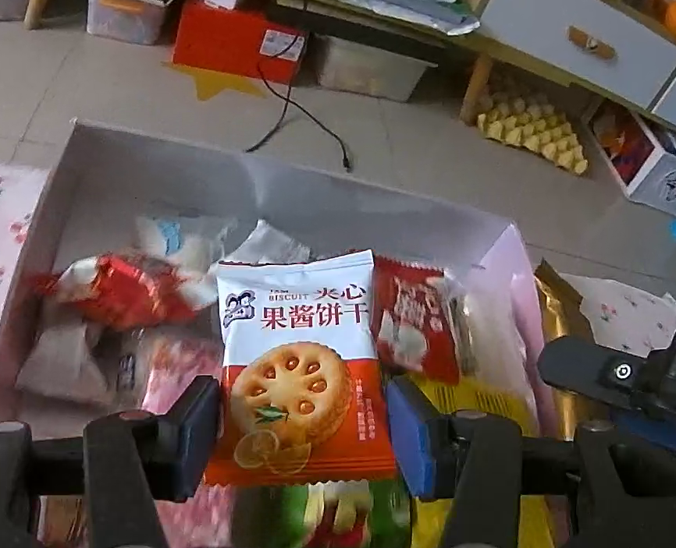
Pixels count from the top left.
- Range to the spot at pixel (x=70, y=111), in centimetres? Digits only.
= 77.2
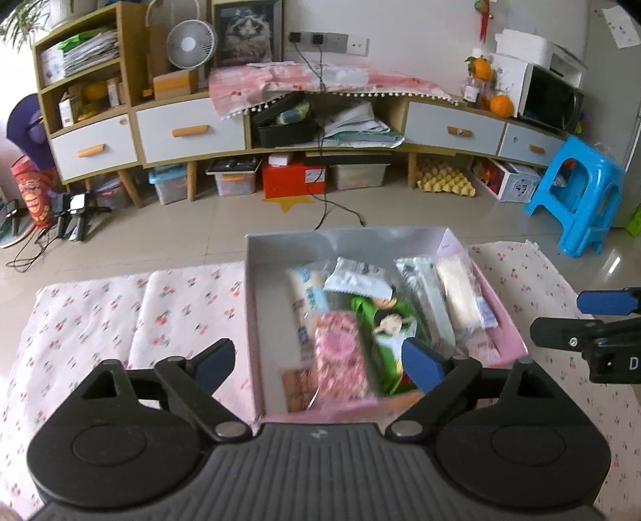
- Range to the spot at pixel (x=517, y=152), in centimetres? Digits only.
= 100.9
